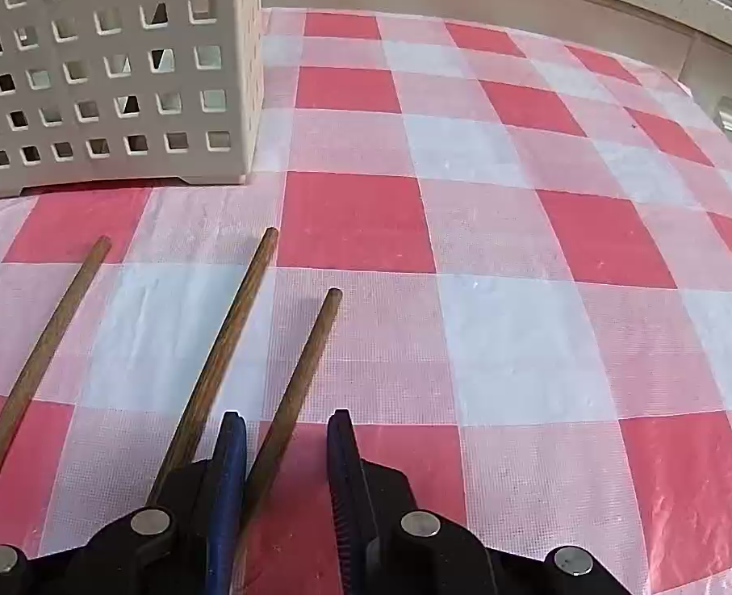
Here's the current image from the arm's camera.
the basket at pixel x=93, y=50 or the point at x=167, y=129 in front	the basket at pixel x=93, y=50
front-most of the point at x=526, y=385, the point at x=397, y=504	the point at x=397, y=504
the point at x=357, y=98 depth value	26 centimeters
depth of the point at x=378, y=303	17 centimeters
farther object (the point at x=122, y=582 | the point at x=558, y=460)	the point at x=558, y=460
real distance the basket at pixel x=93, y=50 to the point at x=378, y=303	14 centimeters
